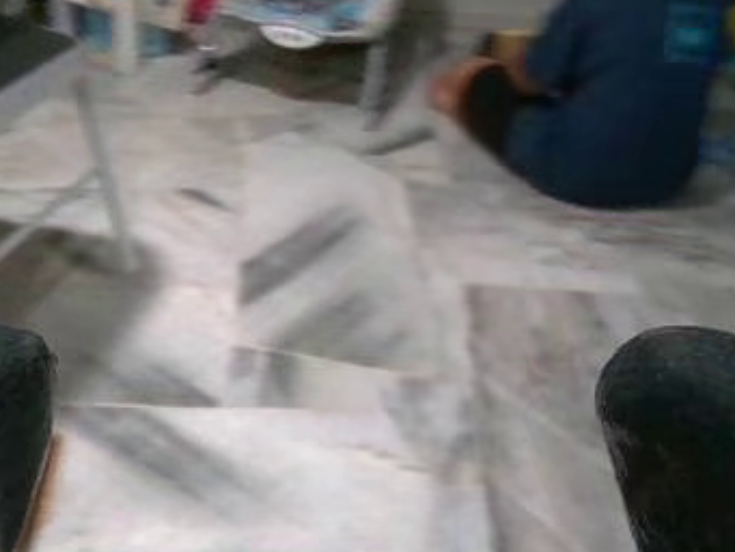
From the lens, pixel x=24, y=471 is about 8.7 centimetres away.
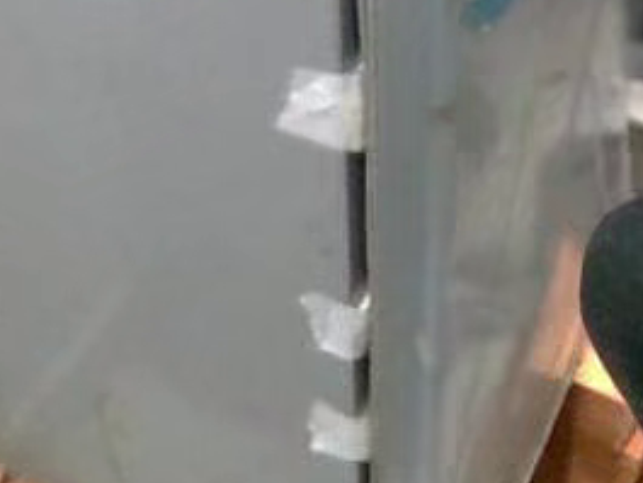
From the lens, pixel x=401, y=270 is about 43.8 centimetres away.
